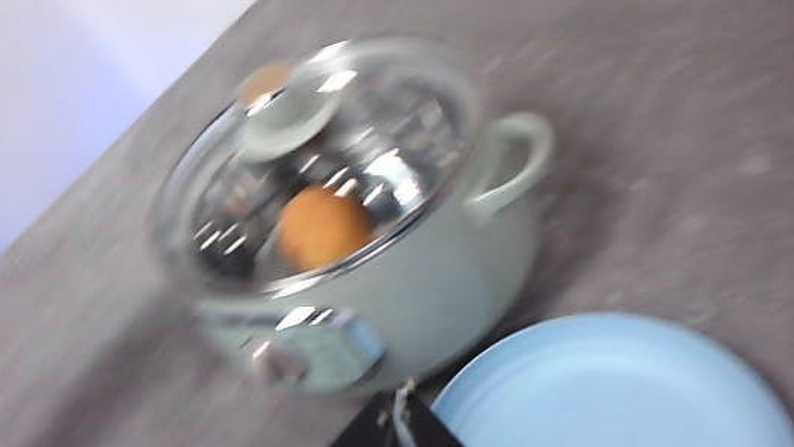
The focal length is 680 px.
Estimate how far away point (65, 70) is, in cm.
124.7
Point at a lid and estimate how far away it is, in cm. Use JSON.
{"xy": [378, 162], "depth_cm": 52.0}
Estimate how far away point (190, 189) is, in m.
0.50
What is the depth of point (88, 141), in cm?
133.7
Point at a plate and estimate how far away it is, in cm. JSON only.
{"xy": [630, 429], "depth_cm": 38.3}
